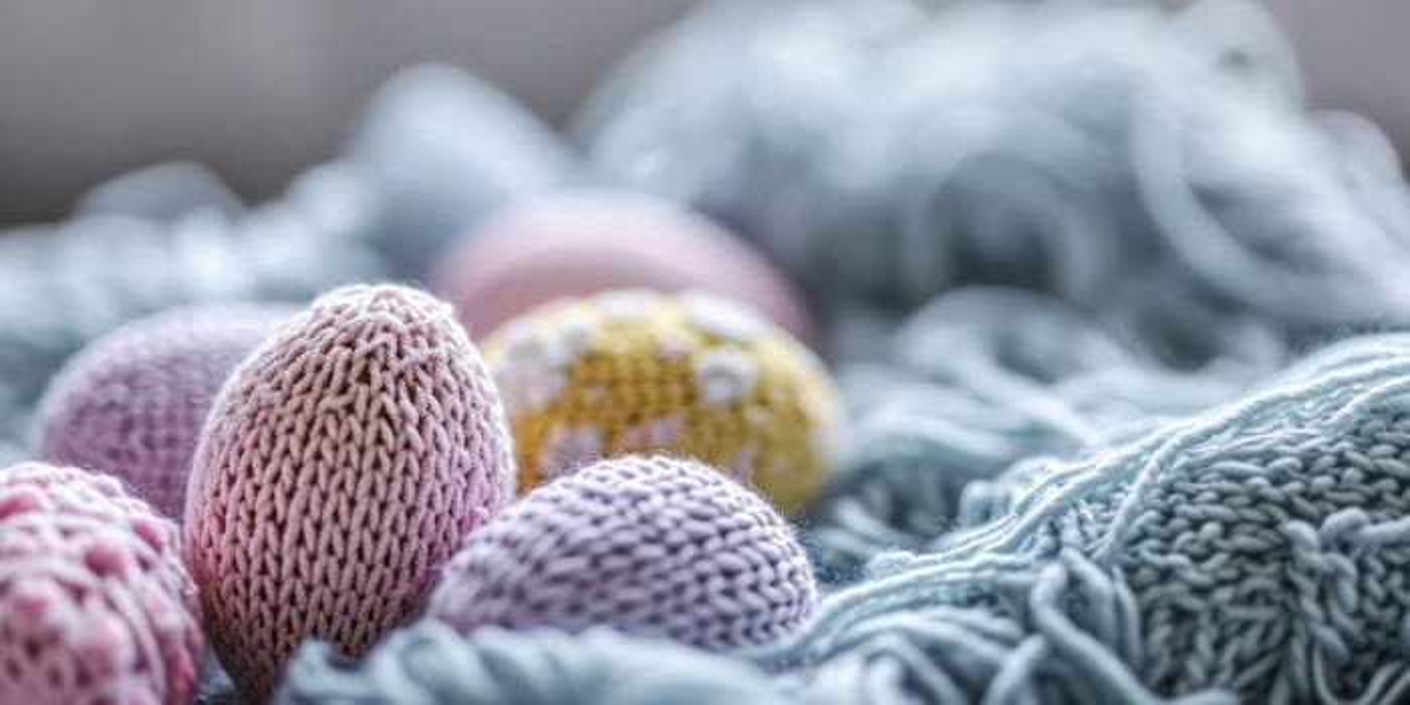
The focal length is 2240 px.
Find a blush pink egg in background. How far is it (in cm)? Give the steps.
Pixel: (605, 260)
Opposite edges: (444, 256), (786, 280)
Size in pixels = sqrt((786 - 444)**2 + (280 - 256)**2) = 343 px
True size ~ 6.9 cm
Depth = focal length * true size / size in pixels = 2240 * 6.9 / 343 = 45.1 cm
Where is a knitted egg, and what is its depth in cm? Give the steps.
Pixel: (633, 560)
Opposite edges: (452, 560), (806, 560)
Size in pixels = 806 - 452 = 354 px
True size ~ 4.7 cm
Depth = focal length * true size / size in pixels = 2240 * 4.7 / 354 = 29.7 cm
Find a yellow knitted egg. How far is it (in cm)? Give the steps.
Pixel: (665, 387)
Opposite edges: (488, 359), (834, 415)
Size in pixels = sqrt((834 - 488)**2 + (415 - 359)**2) = 351 px
True size ~ 5.8 cm
Depth = focal length * true size / size in pixels = 2240 * 5.8 / 351 = 37.0 cm
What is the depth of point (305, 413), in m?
0.305
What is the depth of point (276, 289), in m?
0.475
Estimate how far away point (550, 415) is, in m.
0.363
